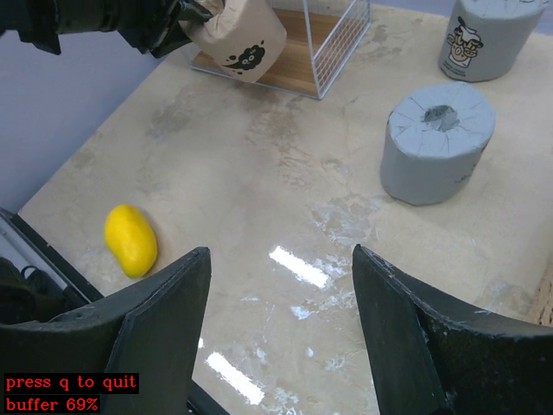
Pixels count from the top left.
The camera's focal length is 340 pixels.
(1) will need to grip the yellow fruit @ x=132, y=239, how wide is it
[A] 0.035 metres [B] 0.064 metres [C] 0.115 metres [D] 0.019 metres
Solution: B
